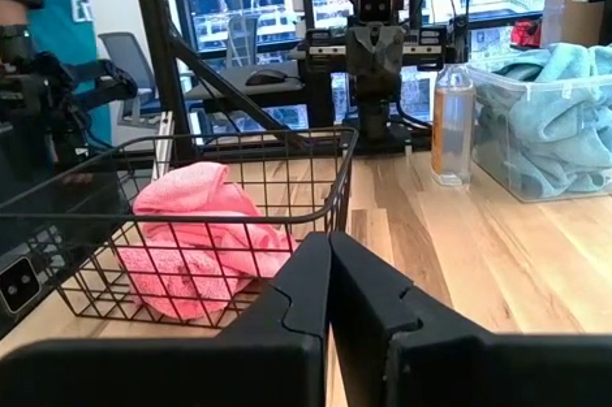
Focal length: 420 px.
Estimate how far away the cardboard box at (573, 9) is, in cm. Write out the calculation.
Actual size ~ 27.7 cm
Opposite edges: (544, 7), (601, 12)
Size in the image = sqrt((601 - 544)**2 + (12 - 7)**2) = 57 px
Depth = focal length * actual size / size in the image = 420 * 27.7 / 57 = 204.1 cm
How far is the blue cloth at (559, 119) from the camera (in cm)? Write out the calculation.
Actual size ~ 17.8 cm
Opposite edges: (552, 46), (567, 191)
Size in the image = sqrt((567 - 552)**2 + (191 - 46)**2) = 146 px
Depth = focal length * actual size / size in the image = 420 * 17.8 / 146 = 51.2 cm
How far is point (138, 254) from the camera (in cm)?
38.7
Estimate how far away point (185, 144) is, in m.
0.791
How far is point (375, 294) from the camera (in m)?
0.071
